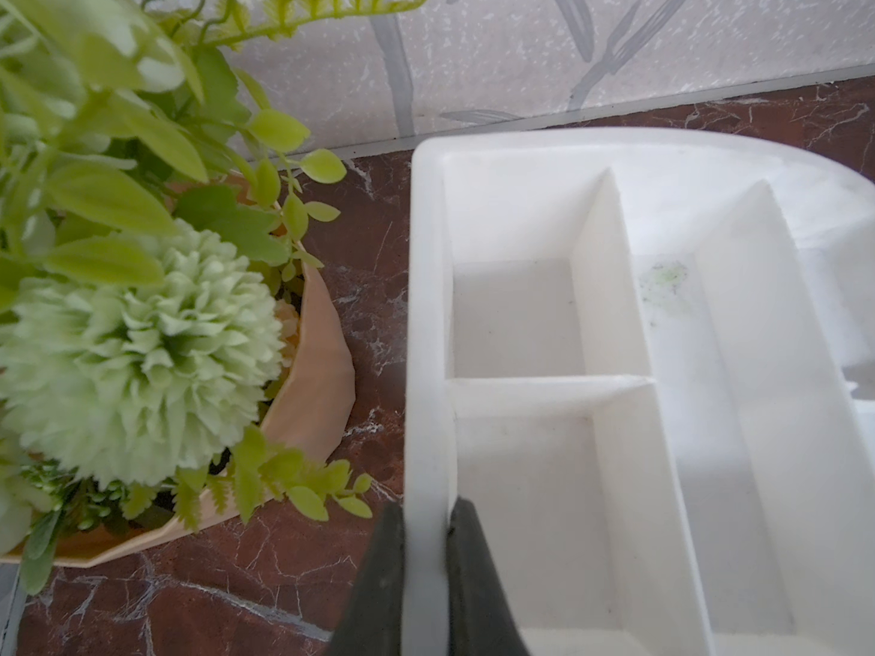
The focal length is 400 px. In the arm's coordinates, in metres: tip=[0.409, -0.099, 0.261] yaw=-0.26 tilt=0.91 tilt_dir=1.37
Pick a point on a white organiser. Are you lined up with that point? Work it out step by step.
White organiser: pixel (701, 409)
Going straight down, the gripper lands at: (429, 522)
Offset right in the picture ≈ 0.094 m
Offset up in the picture ≈ 0.030 m
Picture right, in the arm's axes = (cos(yaw), sin(yaw)) = (cos(-0.26), sin(-0.26)) = (0.966, -0.257)
Picture up, in the arm's axes = (-sin(yaw), cos(yaw)) = (0.257, 0.966)
Move = offset right · picture right + offset up · picture up = 0.094 · (0.966, -0.257) + 0.030 · (0.257, 0.966) = (0.099, 0.005) m
Goal = tip + move = (0.409, -0.099) + (0.099, 0.005) = (0.508, -0.094) m
Distance to move = √(0.099² + 0.005²) = 0.099 m
Lined up (within 0.02 m)? 0.099 ≥ 0.02, so no
